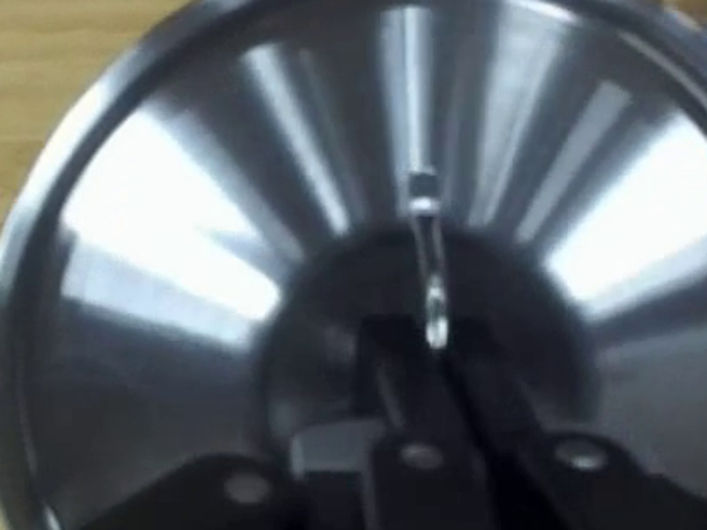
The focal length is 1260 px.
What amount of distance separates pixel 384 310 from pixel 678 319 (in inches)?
1.69

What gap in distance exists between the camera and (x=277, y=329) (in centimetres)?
17.9

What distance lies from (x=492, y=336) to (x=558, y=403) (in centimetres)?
2.4

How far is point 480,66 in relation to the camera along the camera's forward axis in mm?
178

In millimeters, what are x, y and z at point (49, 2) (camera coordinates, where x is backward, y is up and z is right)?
(-329, 70, -81)

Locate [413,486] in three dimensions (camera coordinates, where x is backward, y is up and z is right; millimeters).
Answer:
(-123, -21, 6)

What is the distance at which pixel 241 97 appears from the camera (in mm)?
176

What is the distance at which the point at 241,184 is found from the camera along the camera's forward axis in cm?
17.8

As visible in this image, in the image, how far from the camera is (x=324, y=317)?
17.9 cm

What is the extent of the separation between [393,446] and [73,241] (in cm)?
6.8

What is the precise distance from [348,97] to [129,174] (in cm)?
3.3

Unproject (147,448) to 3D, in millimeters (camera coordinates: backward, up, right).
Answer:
(-181, -27, -30)

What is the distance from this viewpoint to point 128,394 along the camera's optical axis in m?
0.180

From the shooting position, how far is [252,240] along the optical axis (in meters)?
0.178

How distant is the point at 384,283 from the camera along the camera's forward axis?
0.586 ft

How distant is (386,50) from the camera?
0.581ft
